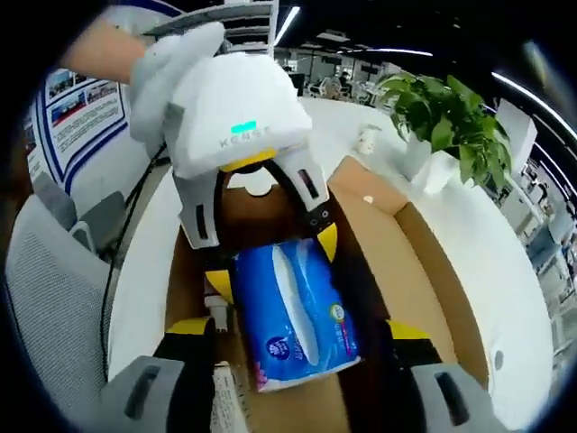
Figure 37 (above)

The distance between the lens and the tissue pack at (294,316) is 136 millimeters.
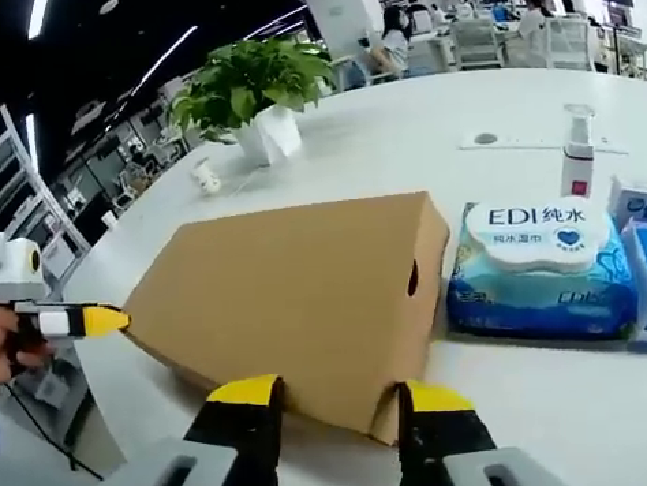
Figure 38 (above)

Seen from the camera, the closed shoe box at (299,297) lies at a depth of 147 millimeters.
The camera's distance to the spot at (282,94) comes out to 507 millimeters.
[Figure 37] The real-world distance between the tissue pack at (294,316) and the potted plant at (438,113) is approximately 438 millimeters.
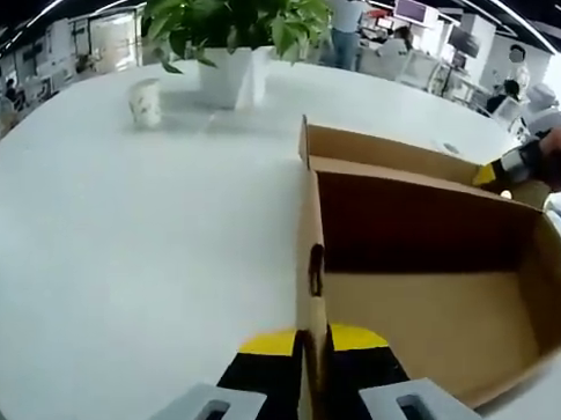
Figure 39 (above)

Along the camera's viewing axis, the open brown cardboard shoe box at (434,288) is 184 millimeters out.
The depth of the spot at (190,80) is 623 millimeters.
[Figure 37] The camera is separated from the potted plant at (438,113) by 248 millimeters.
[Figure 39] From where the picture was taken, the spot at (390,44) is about 2068 millimeters away.
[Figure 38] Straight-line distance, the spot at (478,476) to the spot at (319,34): 6003 millimeters.
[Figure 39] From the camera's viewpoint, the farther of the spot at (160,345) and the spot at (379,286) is the spot at (379,286).
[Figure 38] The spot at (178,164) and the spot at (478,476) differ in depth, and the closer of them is the spot at (478,476).
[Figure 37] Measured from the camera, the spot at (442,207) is 369 millimeters away.
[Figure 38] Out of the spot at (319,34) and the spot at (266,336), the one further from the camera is the spot at (319,34).
